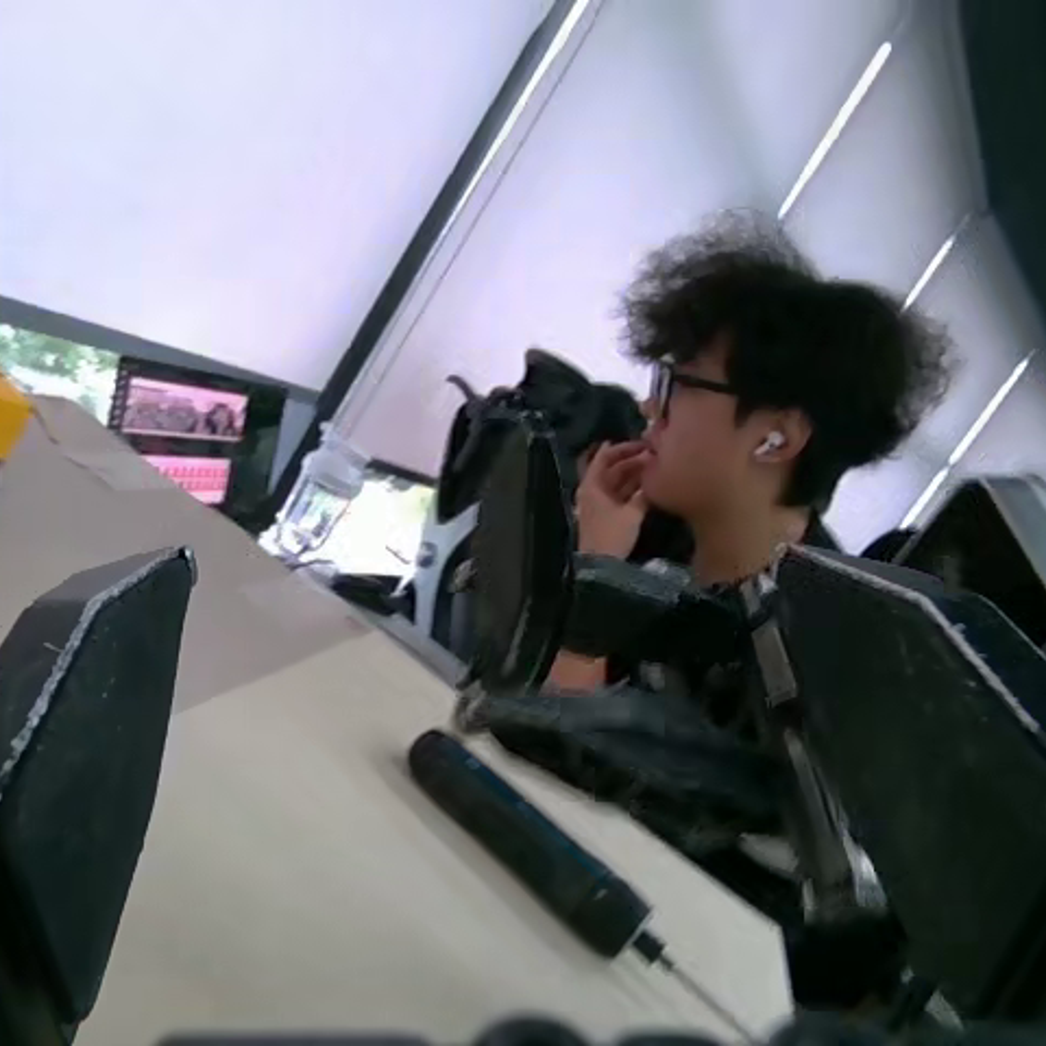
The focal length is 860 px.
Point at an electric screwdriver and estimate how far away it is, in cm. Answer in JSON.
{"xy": [526, 840], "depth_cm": 50.8}
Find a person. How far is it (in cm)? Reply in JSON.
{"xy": [746, 434], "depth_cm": 79.5}
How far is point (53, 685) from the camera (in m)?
0.07
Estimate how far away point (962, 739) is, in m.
0.07
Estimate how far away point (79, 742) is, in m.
0.07
